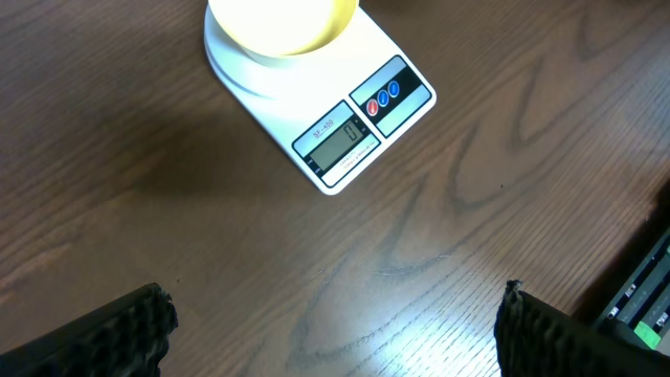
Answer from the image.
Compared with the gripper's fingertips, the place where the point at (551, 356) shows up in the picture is lower.
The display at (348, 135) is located 24 cm from the end effector's fingertips.
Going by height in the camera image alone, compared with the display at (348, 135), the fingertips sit lower.
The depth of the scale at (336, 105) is 32 cm.
